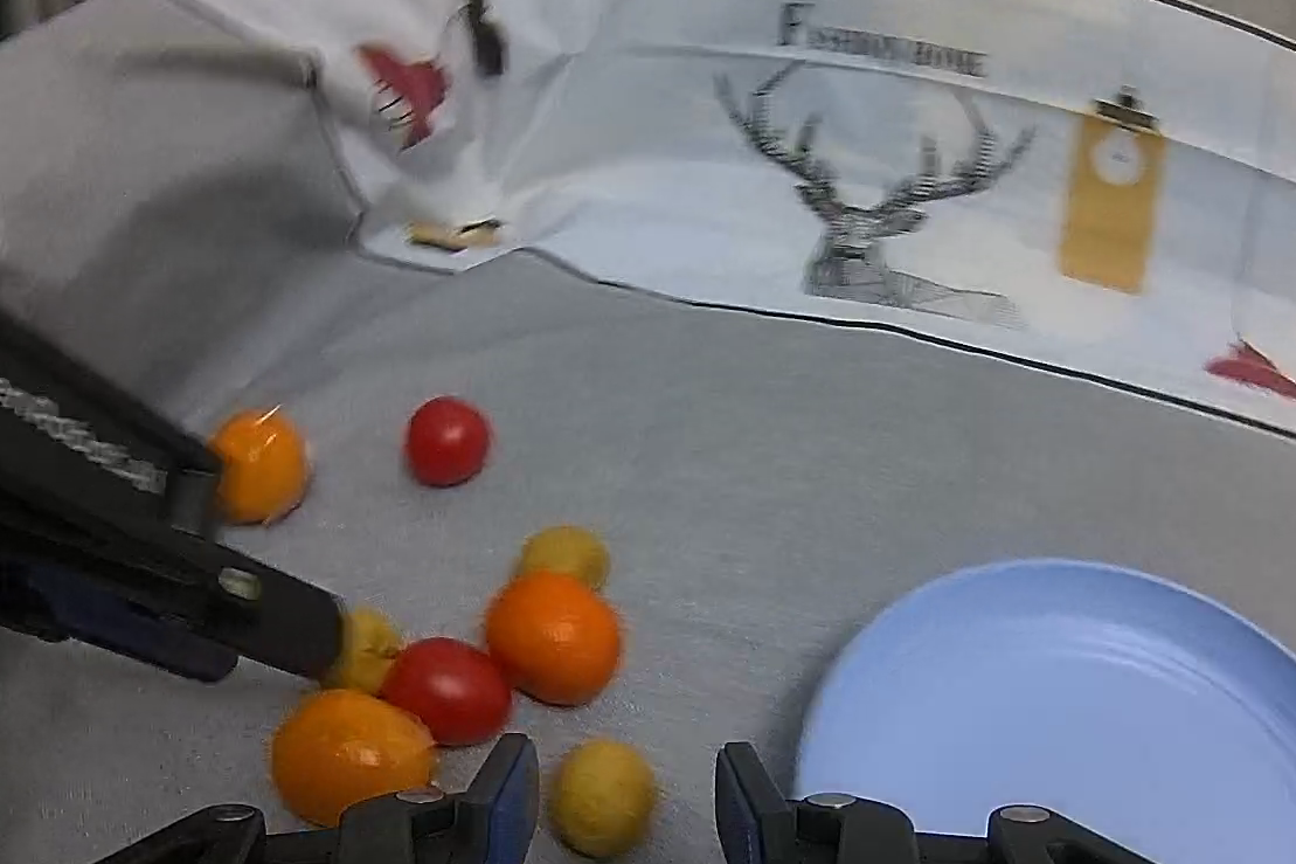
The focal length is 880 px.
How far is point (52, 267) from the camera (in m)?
0.246
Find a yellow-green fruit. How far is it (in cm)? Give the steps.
Location: (601, 797)
Endpoints: (586, 856), (618, 741)
Apparent size = sqrt((618 - 586)**2 + (856 - 741)**2) = 119 px
True size ~ 3.0 cm
Depth = focal length * true size / apparent size = 880 * 3.0 / 119 = 22.2 cm
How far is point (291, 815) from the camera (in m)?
0.211
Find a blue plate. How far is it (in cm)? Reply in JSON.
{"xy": [1161, 706], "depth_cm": 24.1}
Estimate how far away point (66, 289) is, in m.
0.256
